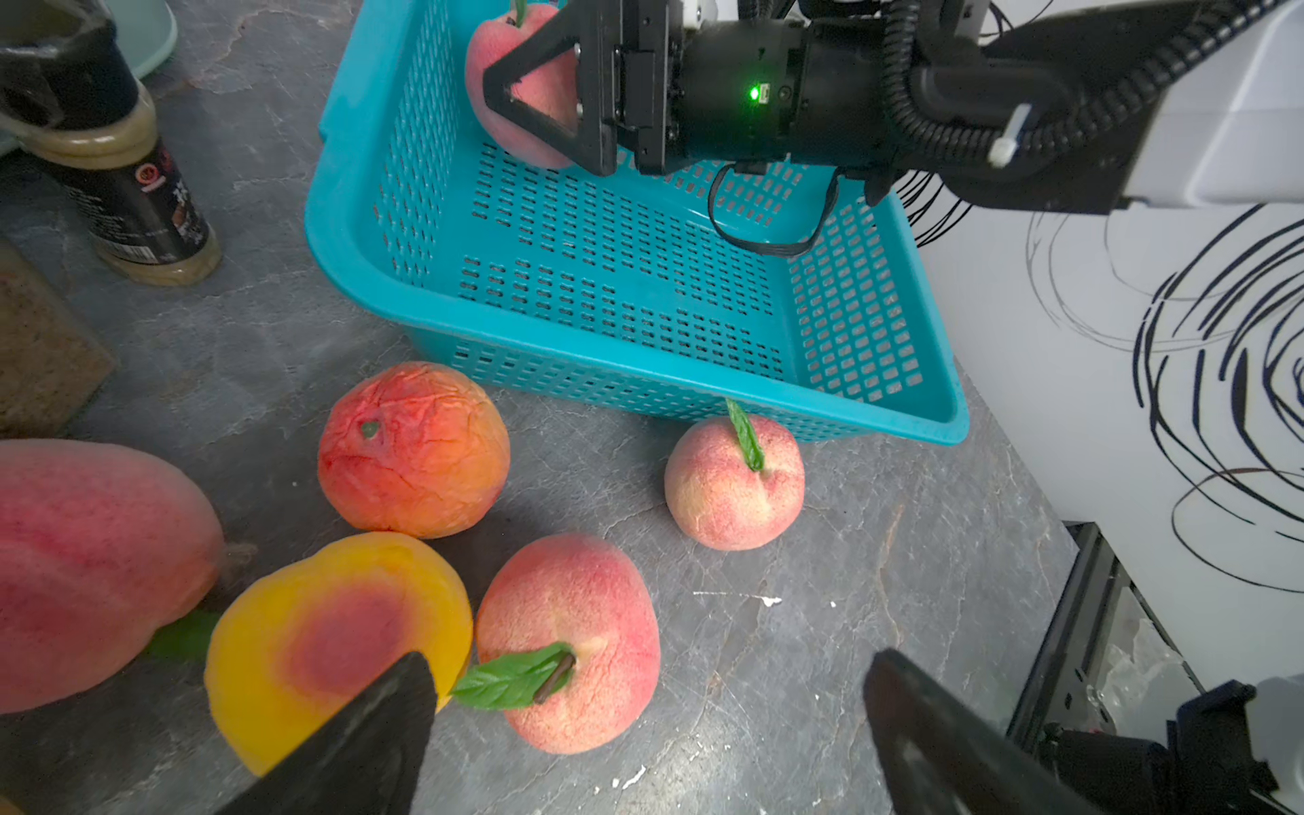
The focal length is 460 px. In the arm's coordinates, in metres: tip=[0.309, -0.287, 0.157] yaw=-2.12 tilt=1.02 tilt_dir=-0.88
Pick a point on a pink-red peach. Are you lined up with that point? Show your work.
Pink-red peach: at (735, 507)
Going straight down, the gripper lands at: (530, 665)
Gap right in the image ≈ 0.097 m
Gap up in the image ≈ 0.066 m
Image right, in the arm's axes = (cos(yaw), sin(yaw)) = (cos(-2.12), sin(-2.12)) = (-0.522, -0.853)
Image up, in the arm's axes = (-sin(yaw), cos(yaw)) = (0.853, -0.522)
Move = gap right * image right + gap up * image up = 0.097 * (-0.522, -0.853) + 0.066 * (0.853, -0.522) = (0.006, -0.117) m
Target = tip + move = (0.309, -0.287) + (0.006, -0.117) = (0.315, -0.404) m
Distance to move = sqrt(0.006^2 + (-0.117)^2) = 0.117 m
Lined up (within 0.02 m)? 0.117 >= 0.02, so no
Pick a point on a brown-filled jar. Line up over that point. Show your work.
Brown-filled jar: at (106, 154)
Going straight down, the gripper lands at: (530, 665)
Gap right in the image ≈ -0.165 m
Gap up in the image ≈ 0.147 m
Image right, in the arm's axes = (cos(yaw), sin(yaw)) = (cos(-2.12), sin(-2.12)) = (-0.522, -0.853)
Image up, in the arm's axes = (-sin(yaw), cos(yaw)) = (0.853, -0.522)
Move = gap right * image right + gap up * image up = -0.165 * (-0.522, -0.853) + 0.147 * (0.853, -0.522) = (0.212, 0.064) m
Target = tip + move = (0.309, -0.287) + (0.212, 0.064) = (0.521, -0.223) m
Distance to move = sqrt(0.212^2 + 0.064^2) = 0.221 m
Lined up before moving (within 0.02 m)? 0.221 >= 0.02, so no
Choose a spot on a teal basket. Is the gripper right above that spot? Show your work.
Teal basket: at (568, 284)
Going straight down, the gripper lands at: (530, 665)
Gap right in the image ≈ 0.016 m
Gap up in the image ≈ 0.217 m
Image right, in the arm's axes = (cos(yaw), sin(yaw)) = (cos(-2.12), sin(-2.12)) = (-0.522, -0.853)
Image up, in the arm's axes = (-sin(yaw), cos(yaw)) = (0.853, -0.522)
Move = gap right * image right + gap up * image up = 0.016 * (-0.522, -0.853) + 0.217 * (0.853, -0.522) = (0.177, -0.127) m
Target = tip + move = (0.309, -0.287) + (0.177, -0.127) = (0.486, -0.414) m
Distance to move = sqrt(0.177^2 + (-0.127)^2) = 0.218 m
Lined up (within 0.02 m)? 0.218 >= 0.02, so no
